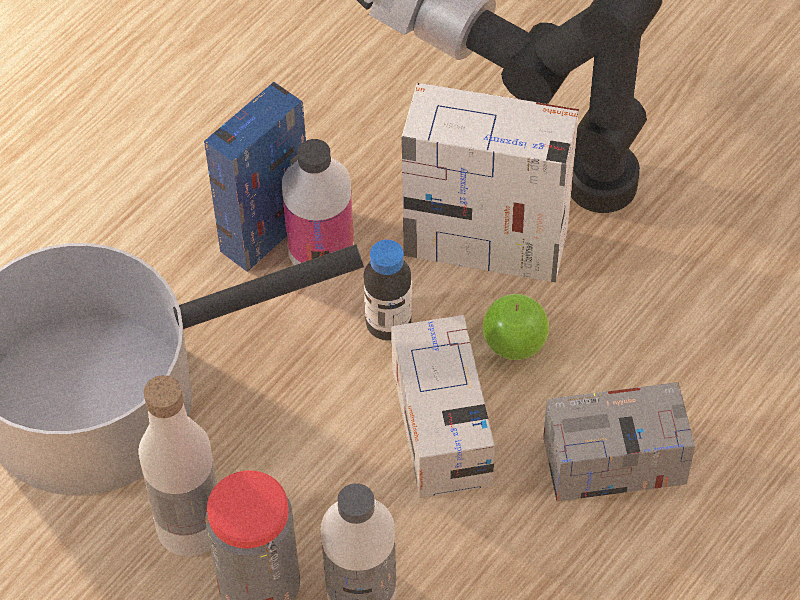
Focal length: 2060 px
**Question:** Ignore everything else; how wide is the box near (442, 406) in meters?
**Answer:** 0.07

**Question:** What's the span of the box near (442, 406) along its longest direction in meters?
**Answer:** 0.16

